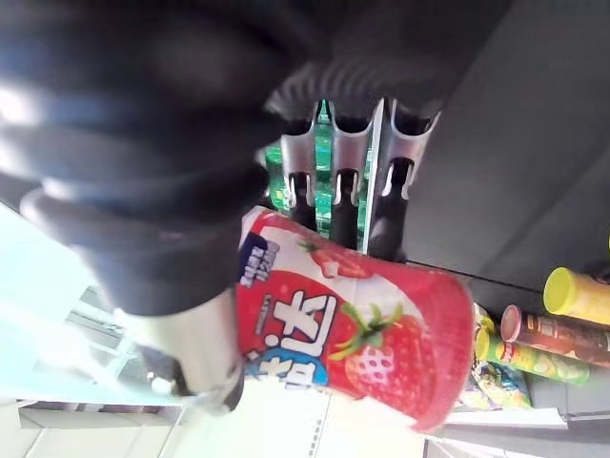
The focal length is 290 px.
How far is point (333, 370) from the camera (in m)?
0.10
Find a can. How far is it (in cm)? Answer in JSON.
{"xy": [361, 335], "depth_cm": 9.5}
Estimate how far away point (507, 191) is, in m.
0.48
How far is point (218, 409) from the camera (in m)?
0.09
